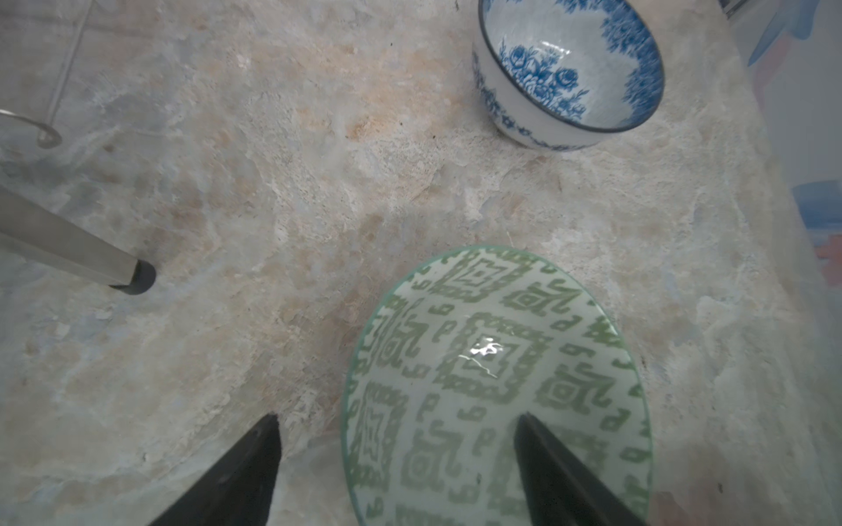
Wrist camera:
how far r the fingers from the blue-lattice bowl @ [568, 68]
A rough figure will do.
25 centimetres

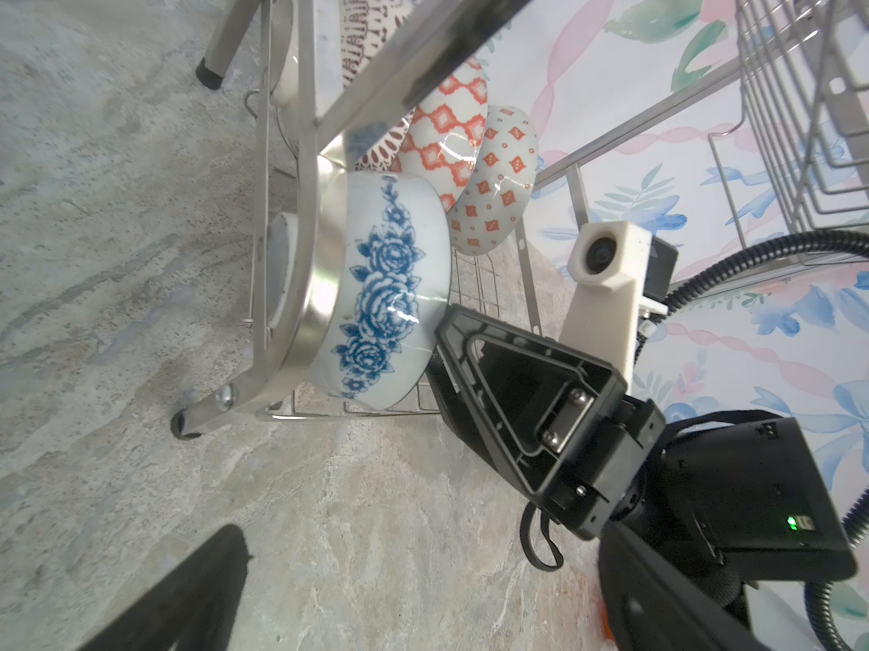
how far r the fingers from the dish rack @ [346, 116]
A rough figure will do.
12 centimetres

